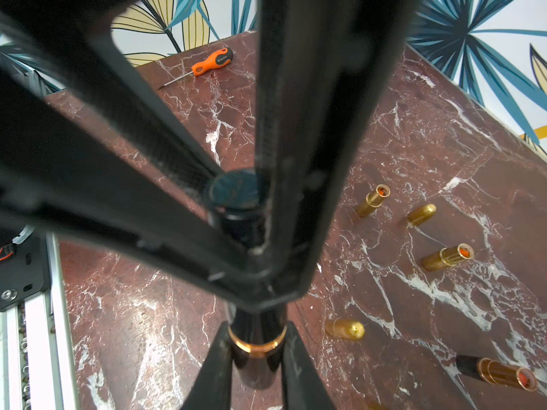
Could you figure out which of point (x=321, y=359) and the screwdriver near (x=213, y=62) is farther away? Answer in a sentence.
That's the screwdriver near (x=213, y=62).
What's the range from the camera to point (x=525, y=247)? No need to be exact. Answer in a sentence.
It's about 13 inches away.
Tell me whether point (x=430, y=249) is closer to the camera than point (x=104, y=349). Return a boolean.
false
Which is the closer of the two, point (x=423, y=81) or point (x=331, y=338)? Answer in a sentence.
Point (x=331, y=338) sits closer.
